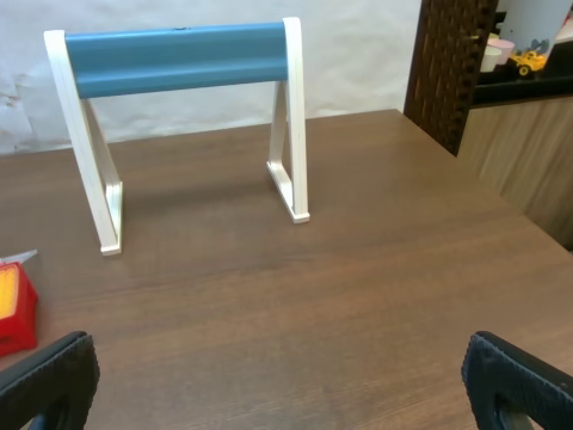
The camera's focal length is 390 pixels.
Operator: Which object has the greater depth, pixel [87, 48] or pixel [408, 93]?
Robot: Of pixel [87, 48] and pixel [408, 93], the more distant from the viewpoint is pixel [408, 93].
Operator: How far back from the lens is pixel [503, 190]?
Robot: The z-distance from the camera to pixel [503, 190] is 51.5 inches.
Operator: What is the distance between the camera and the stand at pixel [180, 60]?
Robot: The depth at the stand at pixel [180, 60] is 18.5 inches.
